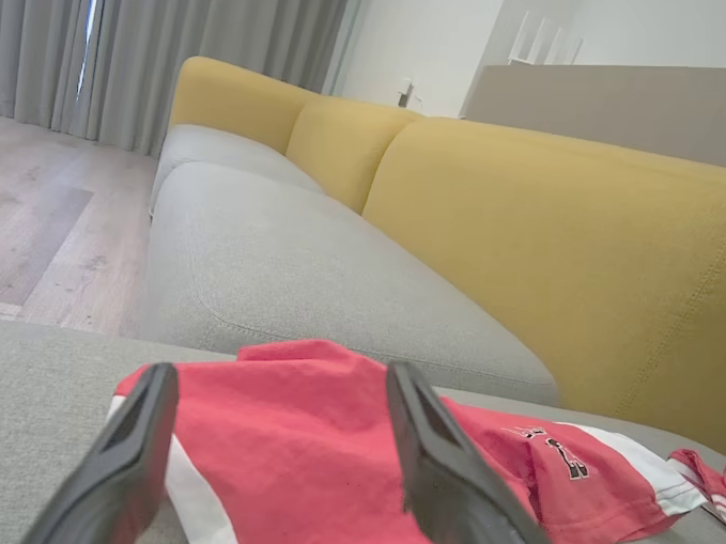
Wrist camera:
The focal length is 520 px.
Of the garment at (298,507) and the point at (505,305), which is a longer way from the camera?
point at (505,305)
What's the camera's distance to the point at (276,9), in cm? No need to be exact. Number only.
336
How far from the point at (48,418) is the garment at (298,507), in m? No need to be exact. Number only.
0.14
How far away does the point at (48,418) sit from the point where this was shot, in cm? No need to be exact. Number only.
24
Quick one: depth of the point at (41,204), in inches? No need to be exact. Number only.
68
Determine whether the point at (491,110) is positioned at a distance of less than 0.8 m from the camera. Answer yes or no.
No
